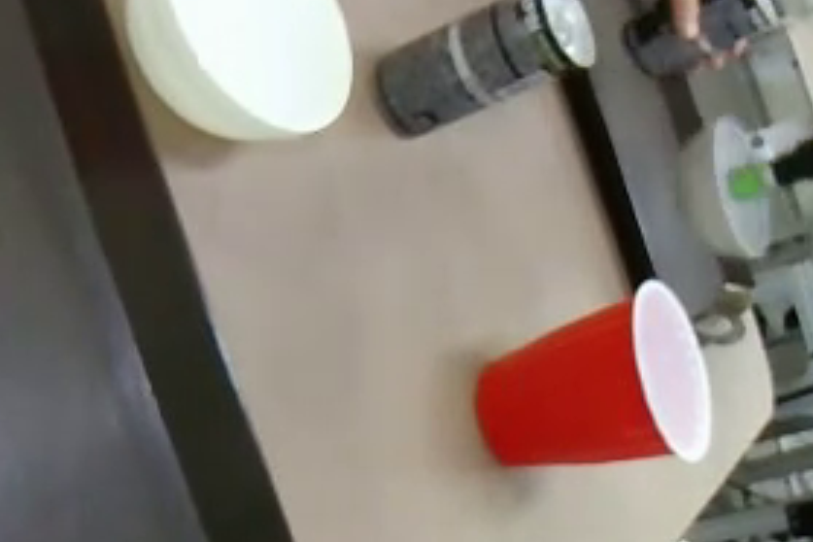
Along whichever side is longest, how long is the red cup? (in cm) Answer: About 13.0 centimeters
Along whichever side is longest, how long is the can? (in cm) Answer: About 12.2 centimeters
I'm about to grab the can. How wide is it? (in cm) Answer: About 5.0 centimeters
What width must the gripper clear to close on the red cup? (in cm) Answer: About 7.9 centimeters
